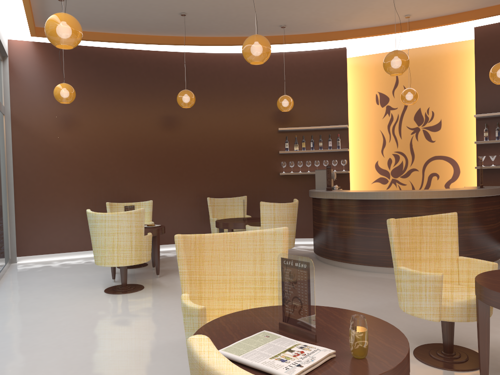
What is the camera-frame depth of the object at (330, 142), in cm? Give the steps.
Opposite edges: (330, 135), (330, 149)
Real size parallel to the image plane ≈ 28.7 cm
Apparent size = 149 − 135 = 14 px
Focal length ≈ 430 px
Distance = focal length × real size / apparent size = 430 × 28.7 / 14 = 881.5 cm
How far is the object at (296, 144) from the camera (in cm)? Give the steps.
Opposite edges: (295, 135), (296, 150)
Real size parallel to the image plane ≈ 30.0 cm
Apparent size = √((296 − 295)² + (150 − 135)²) = 15 px
Distance = focal length × real size / apparent size = 430 × 30.0 / 15 = 860.0 cm
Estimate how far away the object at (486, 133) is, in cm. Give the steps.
Opposite edges: (485, 123), (486, 141)
Real size parallel to the image plane ≈ 29.4 cm
Apparent size = √((486 − 485)² + (141 − 123)²) = 18 px
Distance = focal length × real size / apparent size = 430 × 29.4 / 18 = 702.3 cm
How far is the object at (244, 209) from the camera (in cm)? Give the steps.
Opposite edges: (243, 199), (244, 221)
Real size parallel to the image plane ≈ 34.7 cm
Apparent size = √((244 − 243)² + (221 − 199)²) = 22 px
Distance = focal length × real size / apparent size = 430 × 34.7 / 22 = 678.2 cm
